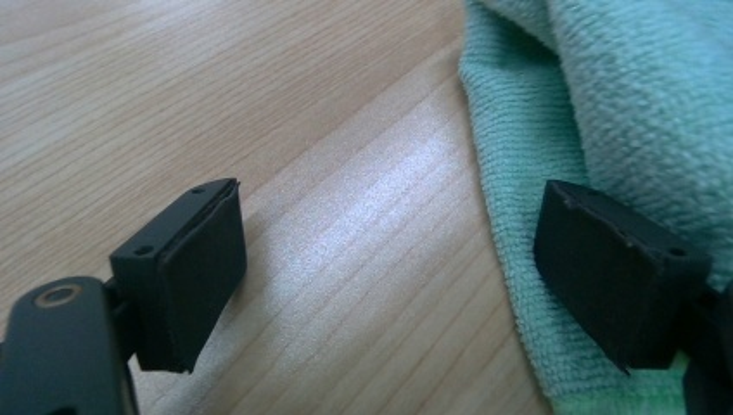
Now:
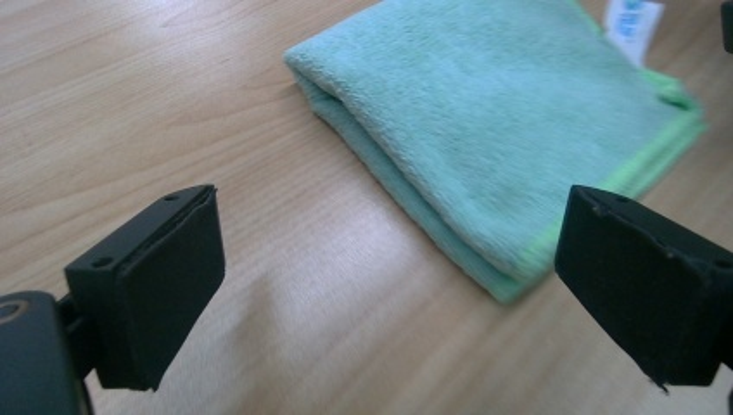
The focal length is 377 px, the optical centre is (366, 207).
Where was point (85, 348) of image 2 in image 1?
on the gripper
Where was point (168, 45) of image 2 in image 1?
out of view
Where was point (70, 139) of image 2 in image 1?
out of view
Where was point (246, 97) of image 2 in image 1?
out of view
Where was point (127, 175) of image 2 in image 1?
[48, 32]
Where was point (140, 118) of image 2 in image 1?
out of view
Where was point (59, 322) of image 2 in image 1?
on the gripper
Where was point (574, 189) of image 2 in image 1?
on the gripper
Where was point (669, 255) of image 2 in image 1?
on the gripper
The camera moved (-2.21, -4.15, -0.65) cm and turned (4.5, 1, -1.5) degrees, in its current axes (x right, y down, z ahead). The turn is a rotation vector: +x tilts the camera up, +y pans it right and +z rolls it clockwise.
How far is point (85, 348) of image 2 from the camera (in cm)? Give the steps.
In image 1: it moves with the camera, so can't triangulate
Depth by eye ≈ 5.9 cm
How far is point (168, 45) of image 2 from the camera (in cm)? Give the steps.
In image 1: out of view, so can't triangulate
Depth by eye ≈ 16.8 cm
